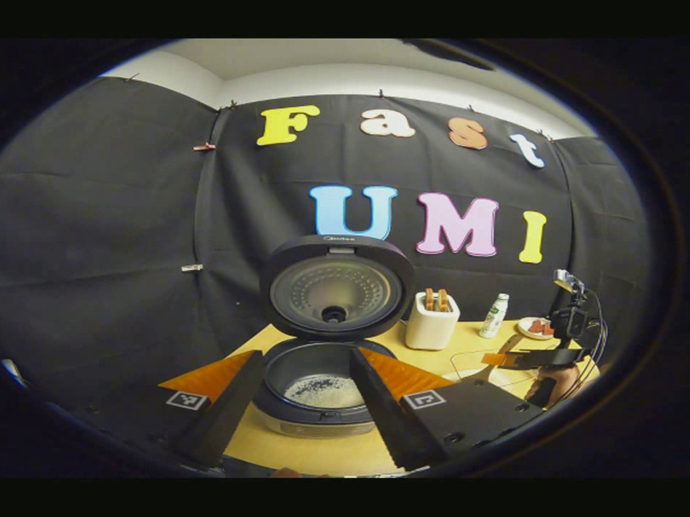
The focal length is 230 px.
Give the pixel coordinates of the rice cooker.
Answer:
(320, 402)

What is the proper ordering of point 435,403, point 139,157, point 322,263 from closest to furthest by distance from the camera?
point 435,403, point 322,263, point 139,157

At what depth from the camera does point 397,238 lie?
2.938 ft

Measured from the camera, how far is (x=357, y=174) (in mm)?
870

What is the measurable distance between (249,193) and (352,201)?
0.44 m

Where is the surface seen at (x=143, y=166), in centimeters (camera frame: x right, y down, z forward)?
(-75.5, -42.7, 55.7)

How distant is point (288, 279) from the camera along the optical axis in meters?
0.34

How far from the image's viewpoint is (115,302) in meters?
0.49

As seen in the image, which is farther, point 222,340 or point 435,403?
point 222,340

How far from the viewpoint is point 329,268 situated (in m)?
0.33

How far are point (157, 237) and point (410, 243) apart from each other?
1.03 m

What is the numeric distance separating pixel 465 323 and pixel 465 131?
3.071ft

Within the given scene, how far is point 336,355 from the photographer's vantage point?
41.1cm

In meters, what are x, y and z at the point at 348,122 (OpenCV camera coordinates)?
(0.046, -0.671, 0.838)

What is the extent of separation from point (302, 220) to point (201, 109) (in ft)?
2.90

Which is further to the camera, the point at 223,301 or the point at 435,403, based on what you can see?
the point at 223,301

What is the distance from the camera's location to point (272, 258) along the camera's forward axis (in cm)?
29.8

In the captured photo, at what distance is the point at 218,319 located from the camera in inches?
38.40
